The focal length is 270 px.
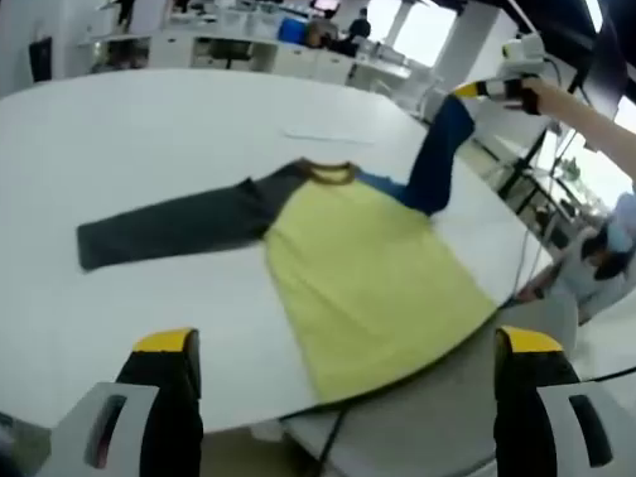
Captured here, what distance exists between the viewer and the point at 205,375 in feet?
0.79

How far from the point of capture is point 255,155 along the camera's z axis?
0.54m

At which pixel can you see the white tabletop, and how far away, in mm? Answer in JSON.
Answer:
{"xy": [121, 138], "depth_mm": 455}

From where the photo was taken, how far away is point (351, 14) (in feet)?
16.17

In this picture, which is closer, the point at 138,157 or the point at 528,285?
the point at 138,157

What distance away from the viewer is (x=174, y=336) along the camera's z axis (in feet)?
0.32

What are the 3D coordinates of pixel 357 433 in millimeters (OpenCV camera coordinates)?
(37, 218, 238)

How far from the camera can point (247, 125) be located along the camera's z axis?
630 mm

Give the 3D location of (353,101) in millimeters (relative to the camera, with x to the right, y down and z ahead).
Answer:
(147, -590, 1043)

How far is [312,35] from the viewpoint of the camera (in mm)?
2029

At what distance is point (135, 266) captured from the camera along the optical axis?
0.969ft

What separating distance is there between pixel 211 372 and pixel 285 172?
384mm

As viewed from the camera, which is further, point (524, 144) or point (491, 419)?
point (524, 144)

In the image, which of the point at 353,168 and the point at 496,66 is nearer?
the point at 353,168

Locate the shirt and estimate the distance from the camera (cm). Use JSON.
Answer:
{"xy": [360, 276], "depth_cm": 39.6}

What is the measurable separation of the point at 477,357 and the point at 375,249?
0.26 m

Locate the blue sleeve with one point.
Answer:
[437,163]

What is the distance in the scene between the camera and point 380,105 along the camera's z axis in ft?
3.75

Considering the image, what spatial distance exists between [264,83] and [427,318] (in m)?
0.98

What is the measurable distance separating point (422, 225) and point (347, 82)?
12.542 ft
